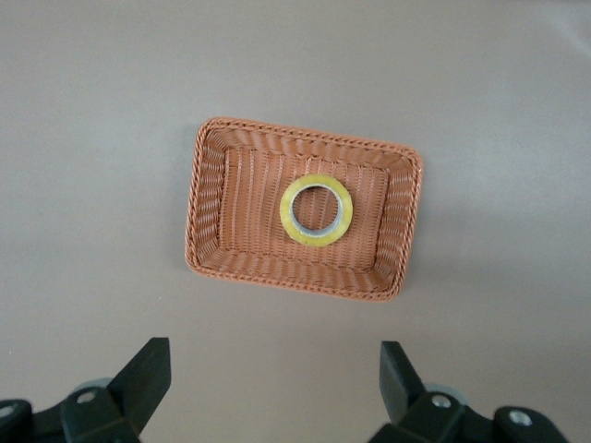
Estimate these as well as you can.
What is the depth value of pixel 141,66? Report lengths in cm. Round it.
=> Roughly 58 centimeters.
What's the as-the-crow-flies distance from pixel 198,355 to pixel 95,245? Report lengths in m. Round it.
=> Roughly 0.26 meters.
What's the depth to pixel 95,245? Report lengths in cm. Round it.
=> Roughly 62 centimeters.
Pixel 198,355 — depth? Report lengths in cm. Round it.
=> Roughly 64 centimeters.
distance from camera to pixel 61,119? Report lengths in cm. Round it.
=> Roughly 59 centimeters.
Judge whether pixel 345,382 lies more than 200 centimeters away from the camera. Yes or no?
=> No.
